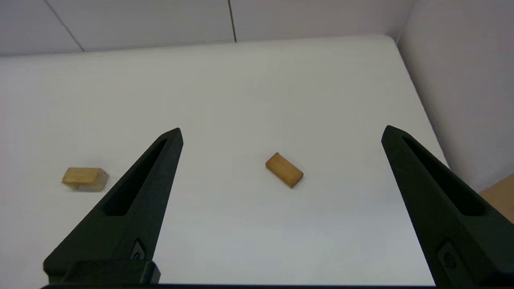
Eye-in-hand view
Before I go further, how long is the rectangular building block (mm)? 63 mm
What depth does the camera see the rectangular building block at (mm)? 436 mm
